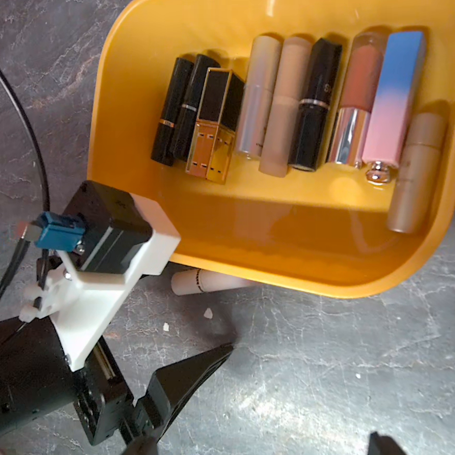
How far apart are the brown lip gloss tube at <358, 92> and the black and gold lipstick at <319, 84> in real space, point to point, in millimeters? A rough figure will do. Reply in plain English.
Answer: 27 mm
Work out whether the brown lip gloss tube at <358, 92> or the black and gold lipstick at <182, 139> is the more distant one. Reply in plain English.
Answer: The black and gold lipstick is more distant.
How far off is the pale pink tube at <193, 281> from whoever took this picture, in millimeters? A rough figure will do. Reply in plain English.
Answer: Depth: 277 mm.
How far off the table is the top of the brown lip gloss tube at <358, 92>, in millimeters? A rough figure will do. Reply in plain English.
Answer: Its top is 22 mm up.
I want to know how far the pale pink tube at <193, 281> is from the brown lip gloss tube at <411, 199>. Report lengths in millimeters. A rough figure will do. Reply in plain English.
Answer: Roughly 166 mm in a straight line.
